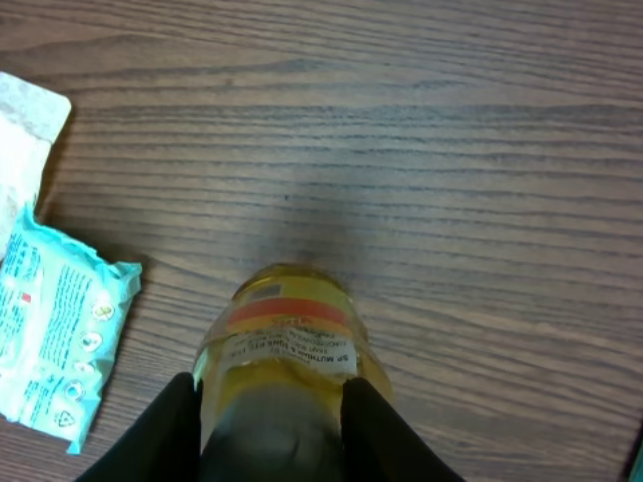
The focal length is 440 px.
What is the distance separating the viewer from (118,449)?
2.40 inches

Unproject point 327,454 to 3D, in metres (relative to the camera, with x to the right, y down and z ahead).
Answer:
(0.001, 0.040, 0.082)

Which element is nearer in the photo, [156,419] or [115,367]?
[156,419]

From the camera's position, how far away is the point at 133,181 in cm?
23.8

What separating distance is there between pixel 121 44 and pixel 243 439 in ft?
0.771

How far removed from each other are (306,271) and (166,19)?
0.160 meters

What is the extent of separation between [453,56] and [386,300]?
0.135m

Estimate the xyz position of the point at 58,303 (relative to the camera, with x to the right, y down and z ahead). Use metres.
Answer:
(-0.136, 0.032, 0.213)

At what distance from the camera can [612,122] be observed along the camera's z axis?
23.6 cm

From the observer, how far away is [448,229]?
0.785ft

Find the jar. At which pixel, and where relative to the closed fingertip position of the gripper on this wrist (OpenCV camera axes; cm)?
(283, 362), offset (-0.1, -0.6, 0.7)

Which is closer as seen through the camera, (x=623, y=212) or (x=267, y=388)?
(x=267, y=388)

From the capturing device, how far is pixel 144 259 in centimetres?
24.0

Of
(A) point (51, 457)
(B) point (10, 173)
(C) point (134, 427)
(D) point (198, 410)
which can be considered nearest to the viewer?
(C) point (134, 427)

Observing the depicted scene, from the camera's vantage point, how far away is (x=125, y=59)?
23.5cm

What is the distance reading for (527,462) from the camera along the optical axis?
246mm

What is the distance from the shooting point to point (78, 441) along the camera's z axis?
0.229 meters

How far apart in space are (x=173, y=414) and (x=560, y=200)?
0.754 ft
